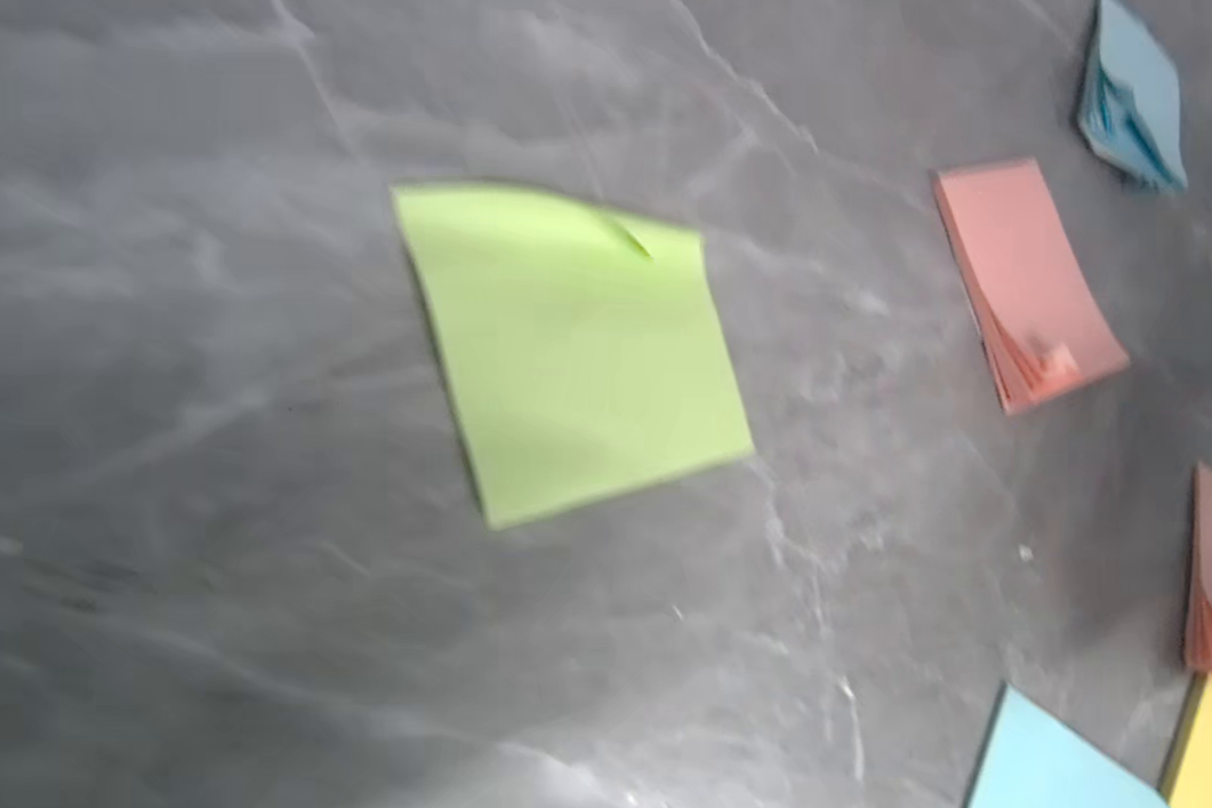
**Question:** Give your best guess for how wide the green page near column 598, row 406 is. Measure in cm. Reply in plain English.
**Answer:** Maybe 7.2 centimeters.

